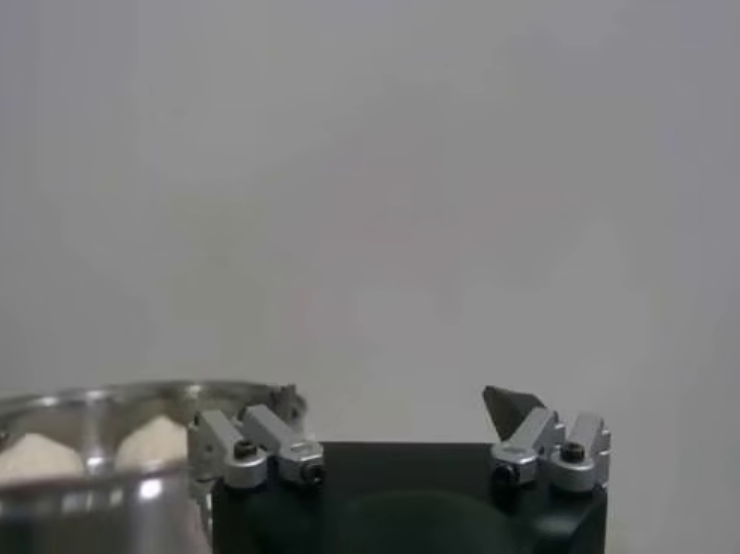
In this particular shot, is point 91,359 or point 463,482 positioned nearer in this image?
point 463,482

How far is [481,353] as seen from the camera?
0.58 m

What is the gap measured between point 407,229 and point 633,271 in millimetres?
254

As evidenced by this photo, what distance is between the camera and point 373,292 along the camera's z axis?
634 millimetres

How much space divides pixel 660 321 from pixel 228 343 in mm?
545

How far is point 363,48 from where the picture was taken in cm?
62.0

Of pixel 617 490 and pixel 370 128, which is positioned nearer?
pixel 617 490

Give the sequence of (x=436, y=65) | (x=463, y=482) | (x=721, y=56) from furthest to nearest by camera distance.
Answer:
(x=436, y=65) > (x=721, y=56) > (x=463, y=482)

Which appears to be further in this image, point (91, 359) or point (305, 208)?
point (91, 359)

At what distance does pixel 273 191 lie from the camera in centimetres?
69.2

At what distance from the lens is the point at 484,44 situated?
1.870ft

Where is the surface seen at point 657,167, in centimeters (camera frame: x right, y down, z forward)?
(29.4, -11.2, 51.0)

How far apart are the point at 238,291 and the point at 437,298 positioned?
0.959 ft

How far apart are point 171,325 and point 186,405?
0.30 m

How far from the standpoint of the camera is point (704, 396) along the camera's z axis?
489 millimetres

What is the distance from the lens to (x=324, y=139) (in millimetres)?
645

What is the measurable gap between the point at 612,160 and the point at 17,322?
97.8 cm

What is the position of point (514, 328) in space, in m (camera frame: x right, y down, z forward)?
(0.163, 0.059, 0.563)

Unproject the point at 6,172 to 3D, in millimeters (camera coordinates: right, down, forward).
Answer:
(-639, -184, 871)

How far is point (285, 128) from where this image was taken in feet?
2.17

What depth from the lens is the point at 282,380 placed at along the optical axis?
0.68 meters

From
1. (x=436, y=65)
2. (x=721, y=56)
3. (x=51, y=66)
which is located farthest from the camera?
(x=51, y=66)

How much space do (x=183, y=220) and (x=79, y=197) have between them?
211 millimetres
